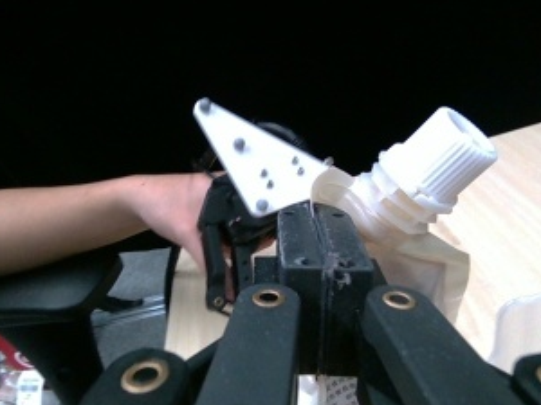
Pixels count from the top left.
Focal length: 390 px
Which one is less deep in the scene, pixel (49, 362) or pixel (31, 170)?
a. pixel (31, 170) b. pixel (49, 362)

b

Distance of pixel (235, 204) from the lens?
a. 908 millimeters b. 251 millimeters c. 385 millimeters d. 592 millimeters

b

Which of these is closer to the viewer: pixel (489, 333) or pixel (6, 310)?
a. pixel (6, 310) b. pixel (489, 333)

b

